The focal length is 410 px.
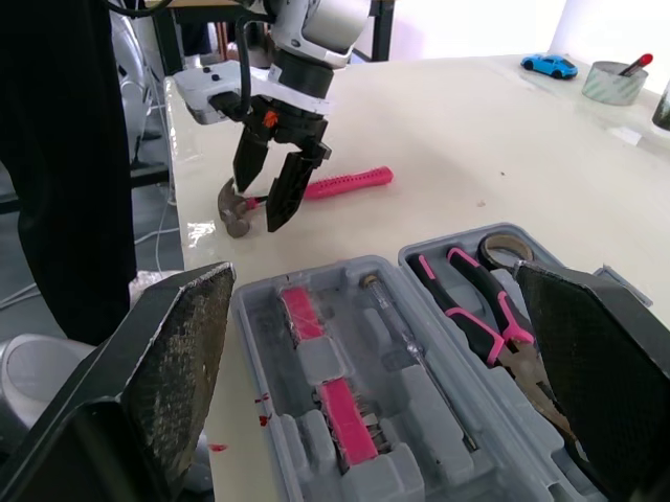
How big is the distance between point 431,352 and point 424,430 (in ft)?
0.164

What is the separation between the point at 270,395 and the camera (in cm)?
22.7

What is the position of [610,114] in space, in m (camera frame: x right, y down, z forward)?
(0.407, -0.208, 0.590)

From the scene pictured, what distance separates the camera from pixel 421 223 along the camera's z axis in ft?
1.218

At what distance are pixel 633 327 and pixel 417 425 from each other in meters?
0.177

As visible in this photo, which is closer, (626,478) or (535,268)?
(626,478)

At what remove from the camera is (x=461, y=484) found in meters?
0.203

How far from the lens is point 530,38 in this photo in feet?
2.774

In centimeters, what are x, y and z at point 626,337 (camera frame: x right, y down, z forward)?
(4.5, 1.3, 6.2)

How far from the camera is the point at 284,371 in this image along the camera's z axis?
248 millimetres

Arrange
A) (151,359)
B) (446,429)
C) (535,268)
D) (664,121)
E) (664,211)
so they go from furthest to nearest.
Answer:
(664,121)
(664,211)
(446,429)
(535,268)
(151,359)

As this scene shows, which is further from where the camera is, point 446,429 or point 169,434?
point 446,429

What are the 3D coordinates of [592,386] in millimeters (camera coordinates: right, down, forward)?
(45, 23, 71)

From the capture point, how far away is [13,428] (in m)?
0.296

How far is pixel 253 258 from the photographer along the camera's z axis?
0.334 m

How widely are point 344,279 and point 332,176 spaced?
0.533ft

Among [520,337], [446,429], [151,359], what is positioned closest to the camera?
[151,359]

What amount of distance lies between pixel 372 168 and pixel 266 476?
32.1 cm

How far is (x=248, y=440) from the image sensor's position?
0.737 ft

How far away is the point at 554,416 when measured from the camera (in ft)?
0.737

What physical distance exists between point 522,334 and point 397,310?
8.1 cm

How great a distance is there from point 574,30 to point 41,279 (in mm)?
1167

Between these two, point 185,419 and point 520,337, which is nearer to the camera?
point 185,419
